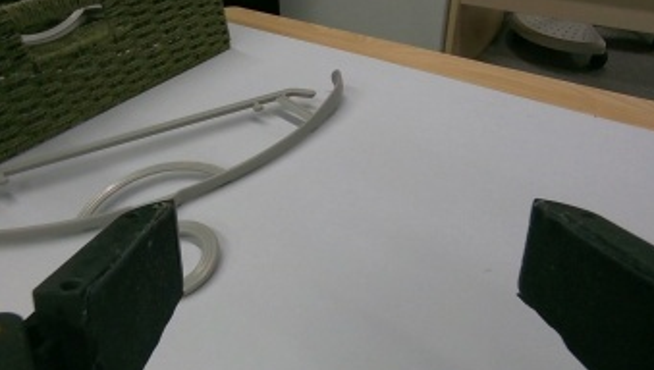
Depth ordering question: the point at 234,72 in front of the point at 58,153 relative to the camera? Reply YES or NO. NO
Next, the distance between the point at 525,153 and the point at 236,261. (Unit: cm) 24.9 cm
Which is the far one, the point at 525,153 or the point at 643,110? the point at 643,110
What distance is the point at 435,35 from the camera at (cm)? 151.2 cm
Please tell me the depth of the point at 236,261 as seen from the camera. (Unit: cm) 28.1 cm
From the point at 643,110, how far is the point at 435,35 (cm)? 119.0 cm
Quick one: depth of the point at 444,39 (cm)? 150.4 cm
